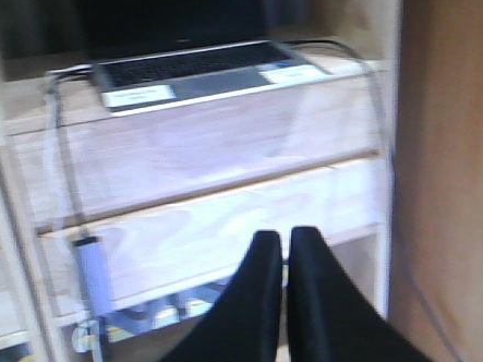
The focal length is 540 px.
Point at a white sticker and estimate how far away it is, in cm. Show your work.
Location: (160, 93)
Edges: (104, 100), (172, 91)
Span in the image = sqrt((172 - 104)^2 + (100 - 91)^2) = 69 px
True span: about 8.7 cm
Depth = focal length * true span / span in the image = 540 * 8.7 / 69 = 68.1 cm
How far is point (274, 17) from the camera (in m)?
1.140
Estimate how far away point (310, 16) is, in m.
1.089
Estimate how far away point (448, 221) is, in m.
1.024
